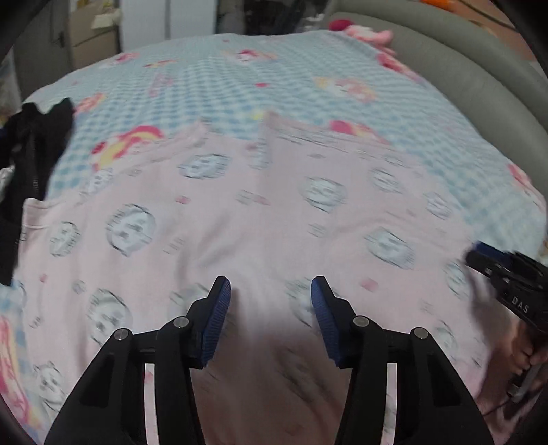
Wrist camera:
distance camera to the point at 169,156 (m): 0.190
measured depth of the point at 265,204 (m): 0.166
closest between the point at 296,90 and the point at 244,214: point at 244,214
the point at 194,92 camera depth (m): 0.311
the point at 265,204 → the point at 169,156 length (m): 0.115
